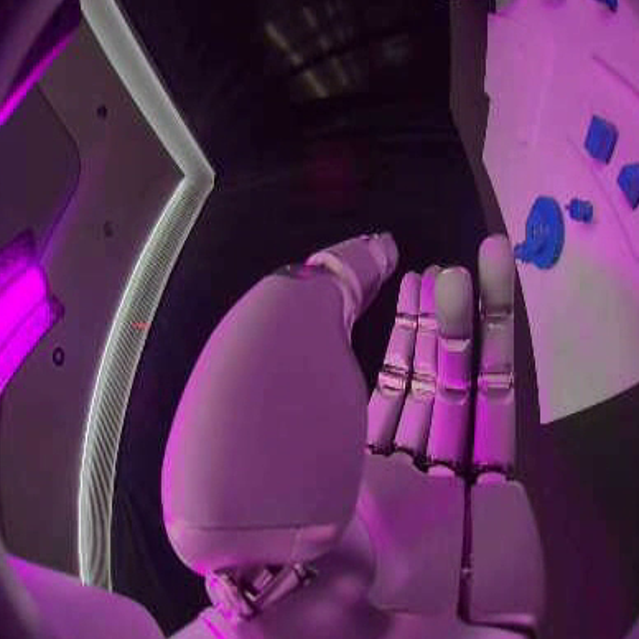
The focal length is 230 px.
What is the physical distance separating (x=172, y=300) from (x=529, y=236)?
5.133 feet

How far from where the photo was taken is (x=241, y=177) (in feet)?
4.536

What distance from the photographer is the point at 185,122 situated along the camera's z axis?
1299mm

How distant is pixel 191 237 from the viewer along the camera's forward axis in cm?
137.3

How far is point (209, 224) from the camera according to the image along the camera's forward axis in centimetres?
132.5

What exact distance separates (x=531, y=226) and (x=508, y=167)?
117 millimetres

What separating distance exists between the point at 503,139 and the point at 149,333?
69.38 inches

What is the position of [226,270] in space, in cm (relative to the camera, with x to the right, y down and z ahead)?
(-48.1, -19.9, 108.9)

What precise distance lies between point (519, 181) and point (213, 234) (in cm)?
143.7

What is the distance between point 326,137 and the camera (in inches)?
45.10

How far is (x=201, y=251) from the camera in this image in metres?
1.259

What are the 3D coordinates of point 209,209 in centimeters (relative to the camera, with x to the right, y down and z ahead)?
(-78.0, -61.1, 140.6)

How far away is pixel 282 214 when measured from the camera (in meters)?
1.060

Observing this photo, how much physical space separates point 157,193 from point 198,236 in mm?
404

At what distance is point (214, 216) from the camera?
1336 mm

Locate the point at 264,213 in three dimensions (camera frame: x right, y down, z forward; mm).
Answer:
(-300, -451, 1126)

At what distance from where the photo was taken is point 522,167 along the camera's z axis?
16.6cm
